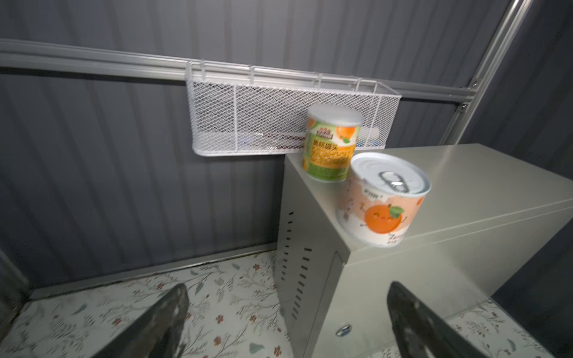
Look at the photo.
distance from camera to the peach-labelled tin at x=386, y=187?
Looks like 0.178 m.
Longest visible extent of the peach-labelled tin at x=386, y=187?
About 0.094 m.
